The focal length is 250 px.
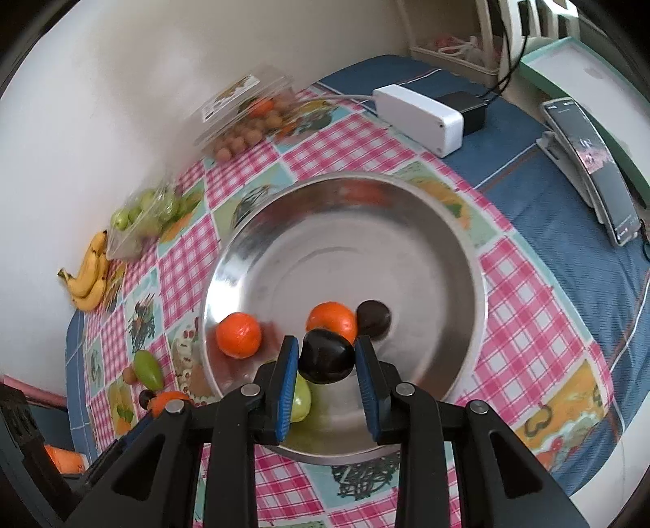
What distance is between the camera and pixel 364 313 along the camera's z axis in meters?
0.168

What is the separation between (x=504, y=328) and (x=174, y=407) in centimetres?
19.6

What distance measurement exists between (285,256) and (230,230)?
0.094m

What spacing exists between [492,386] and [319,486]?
150 millimetres

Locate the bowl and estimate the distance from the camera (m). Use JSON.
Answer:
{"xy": [366, 252], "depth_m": 0.206}

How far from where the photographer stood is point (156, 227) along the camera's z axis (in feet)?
1.101

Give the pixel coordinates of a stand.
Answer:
(571, 167)

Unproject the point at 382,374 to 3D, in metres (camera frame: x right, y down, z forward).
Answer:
(0.022, 0.035, 0.085)

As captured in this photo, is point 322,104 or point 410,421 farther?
point 322,104

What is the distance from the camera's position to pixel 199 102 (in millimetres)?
323

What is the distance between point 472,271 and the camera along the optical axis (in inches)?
5.39

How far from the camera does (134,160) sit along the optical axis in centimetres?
33.8

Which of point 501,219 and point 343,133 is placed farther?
point 343,133

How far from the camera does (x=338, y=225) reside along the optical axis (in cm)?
22.2

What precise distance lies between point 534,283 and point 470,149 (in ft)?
0.504

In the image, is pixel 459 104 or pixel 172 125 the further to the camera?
pixel 172 125

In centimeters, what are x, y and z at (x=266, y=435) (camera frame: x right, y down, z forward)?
(-1.7, 4.7, 6.3)

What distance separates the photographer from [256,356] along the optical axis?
206 millimetres

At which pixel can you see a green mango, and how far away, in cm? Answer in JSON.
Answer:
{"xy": [302, 400], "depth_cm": 15.6}

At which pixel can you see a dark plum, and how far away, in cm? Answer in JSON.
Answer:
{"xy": [325, 356], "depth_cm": 11.3}

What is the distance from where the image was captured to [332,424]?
160 millimetres
